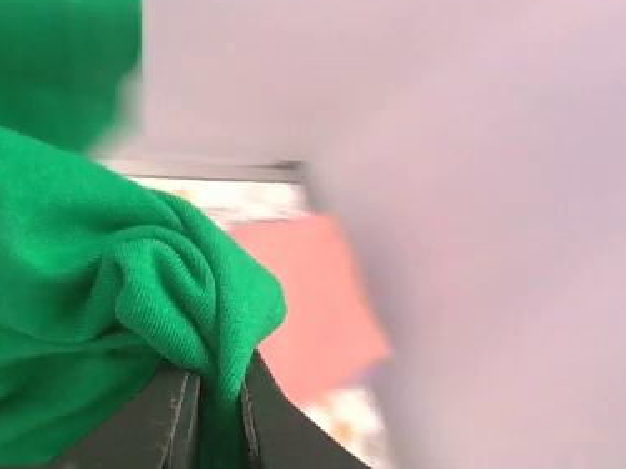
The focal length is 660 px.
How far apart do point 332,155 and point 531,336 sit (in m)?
0.361

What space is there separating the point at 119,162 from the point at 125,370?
642 millimetres

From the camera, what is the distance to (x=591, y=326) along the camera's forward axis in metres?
0.718

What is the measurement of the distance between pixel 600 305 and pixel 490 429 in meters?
0.194

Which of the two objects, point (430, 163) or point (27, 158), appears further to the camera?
point (430, 163)

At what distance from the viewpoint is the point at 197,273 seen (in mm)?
132

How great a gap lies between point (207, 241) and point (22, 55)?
3.14 inches

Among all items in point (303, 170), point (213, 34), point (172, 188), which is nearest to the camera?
point (213, 34)

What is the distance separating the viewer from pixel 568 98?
0.733 meters

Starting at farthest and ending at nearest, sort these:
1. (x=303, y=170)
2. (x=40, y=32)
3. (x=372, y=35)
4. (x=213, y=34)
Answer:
1. (x=303, y=170)
2. (x=372, y=35)
3. (x=213, y=34)
4. (x=40, y=32)

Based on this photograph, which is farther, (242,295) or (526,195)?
(526,195)

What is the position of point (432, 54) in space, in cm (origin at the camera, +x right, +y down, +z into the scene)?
(14.0, -21.5, 82.2)

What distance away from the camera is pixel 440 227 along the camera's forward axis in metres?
0.829

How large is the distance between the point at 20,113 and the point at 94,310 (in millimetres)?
75

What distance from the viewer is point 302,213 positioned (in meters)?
0.940

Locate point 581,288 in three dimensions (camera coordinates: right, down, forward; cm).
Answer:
(27.9, 5.8, 72.4)

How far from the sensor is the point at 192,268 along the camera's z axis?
13.2 centimetres

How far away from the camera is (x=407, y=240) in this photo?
85.8 cm

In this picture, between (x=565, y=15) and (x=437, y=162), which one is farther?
(x=437, y=162)

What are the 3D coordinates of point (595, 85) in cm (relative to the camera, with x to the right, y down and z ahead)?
(28.4, -15.0, 71.6)

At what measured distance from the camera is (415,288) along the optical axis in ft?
2.791

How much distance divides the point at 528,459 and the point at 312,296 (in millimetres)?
305

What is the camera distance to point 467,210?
0.808 metres
